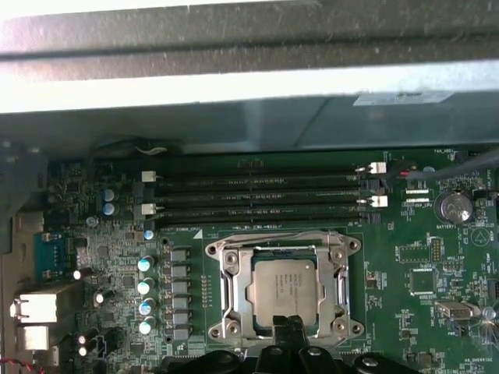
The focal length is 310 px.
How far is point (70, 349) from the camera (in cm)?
20.7
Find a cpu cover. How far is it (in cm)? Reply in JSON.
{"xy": [234, 290], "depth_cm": 20.1}
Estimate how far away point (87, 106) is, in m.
0.06
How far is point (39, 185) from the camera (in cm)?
16.9
